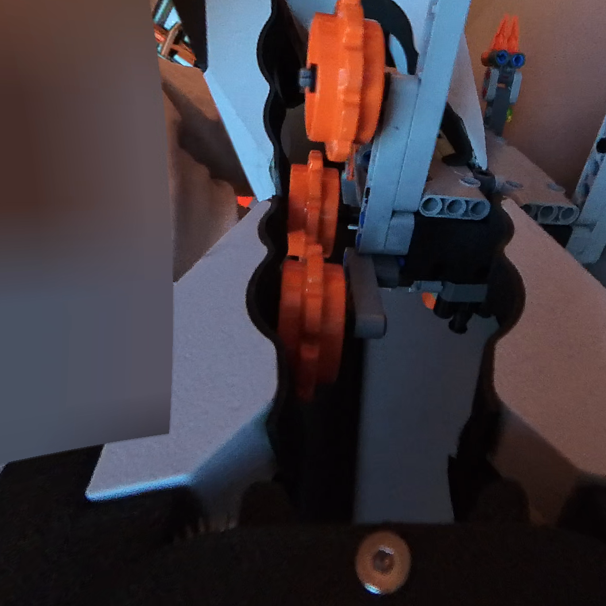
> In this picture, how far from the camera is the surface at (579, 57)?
20.2 cm from the camera.
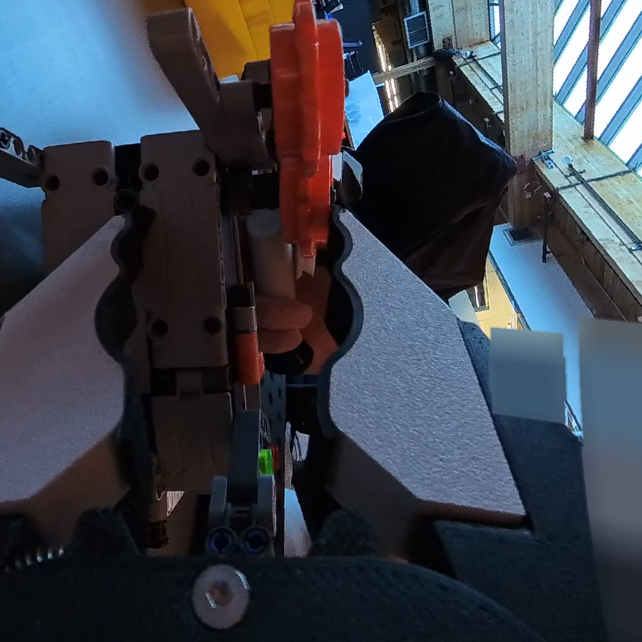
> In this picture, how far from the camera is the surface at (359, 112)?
420.4 cm from the camera.
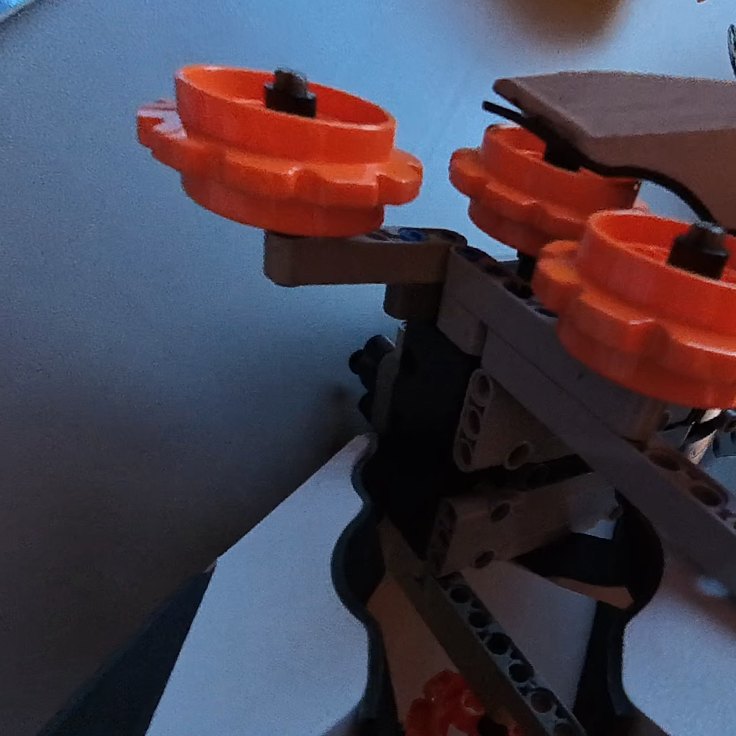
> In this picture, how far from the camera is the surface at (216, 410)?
15.0 cm from the camera.
